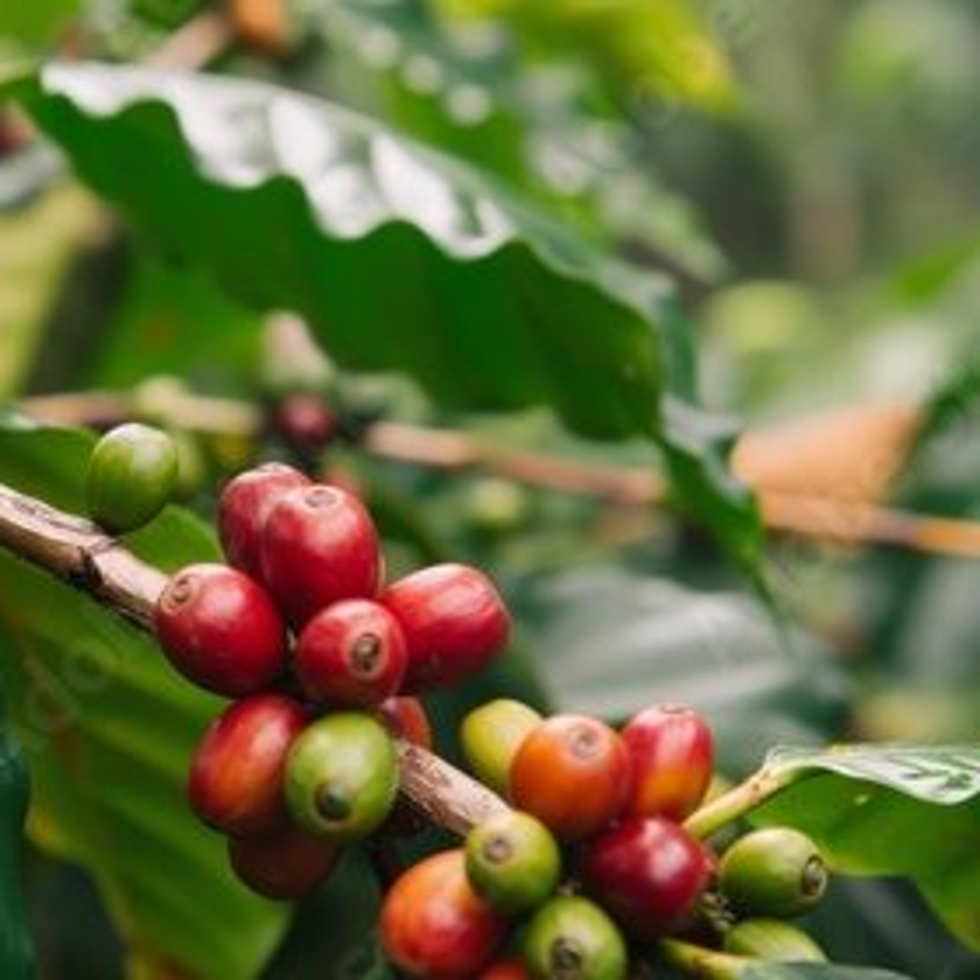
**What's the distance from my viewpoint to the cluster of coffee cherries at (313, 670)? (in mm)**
The z-distance from the camera to the cluster of coffee cherries at (313, 670) is 260 mm.

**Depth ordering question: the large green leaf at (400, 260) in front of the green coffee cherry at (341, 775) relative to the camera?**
No

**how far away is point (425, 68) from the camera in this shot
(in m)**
Relative to the camera, point (425, 68) sits at a depth of 0.50 m.

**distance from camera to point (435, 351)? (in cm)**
From the viewpoint of this photo, point (435, 351) is 38 cm away.

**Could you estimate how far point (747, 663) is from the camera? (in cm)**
Along the camera's viewing axis, point (747, 663) is 43 cm out.

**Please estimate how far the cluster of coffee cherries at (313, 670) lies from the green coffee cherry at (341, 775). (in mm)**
distance from the cluster of coffee cherries at (313, 670) to the green coffee cherry at (341, 775) is roughly 12 mm

